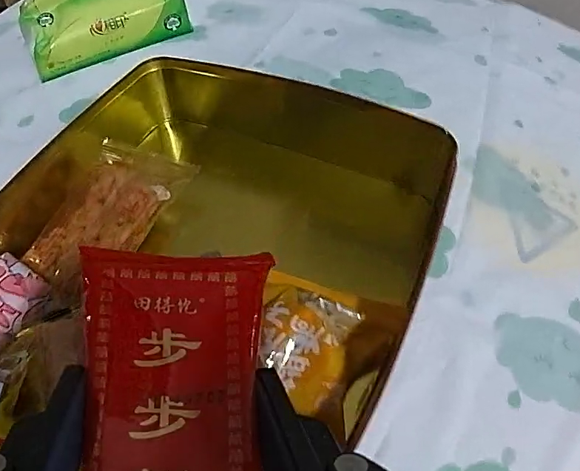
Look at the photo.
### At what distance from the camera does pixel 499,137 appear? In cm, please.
27.3 cm

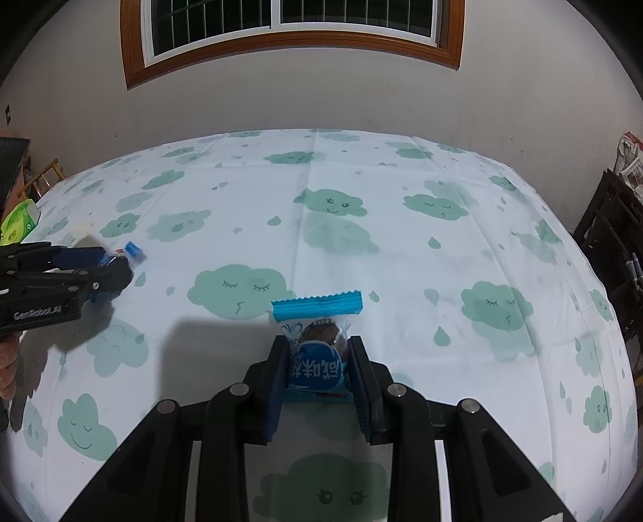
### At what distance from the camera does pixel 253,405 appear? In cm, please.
7.1 cm

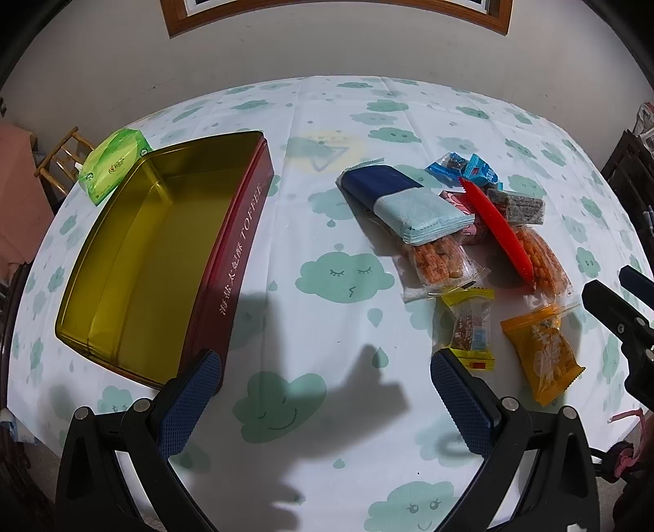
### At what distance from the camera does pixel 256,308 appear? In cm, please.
18.0 cm

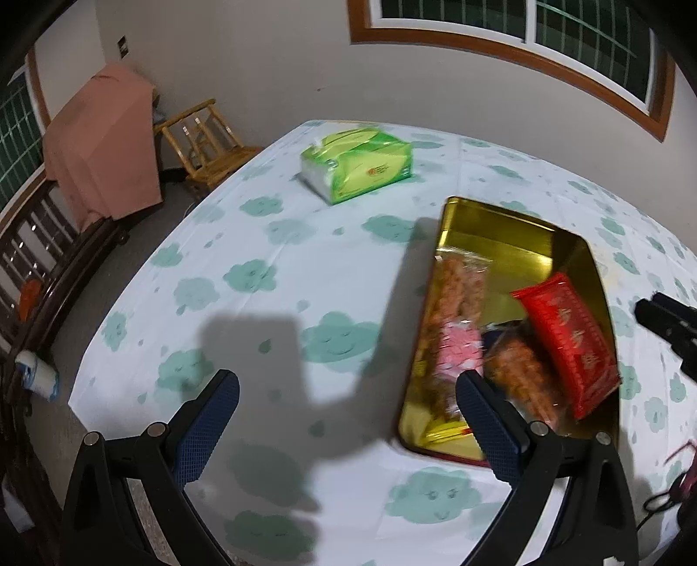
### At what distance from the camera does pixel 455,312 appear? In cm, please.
19.9 cm

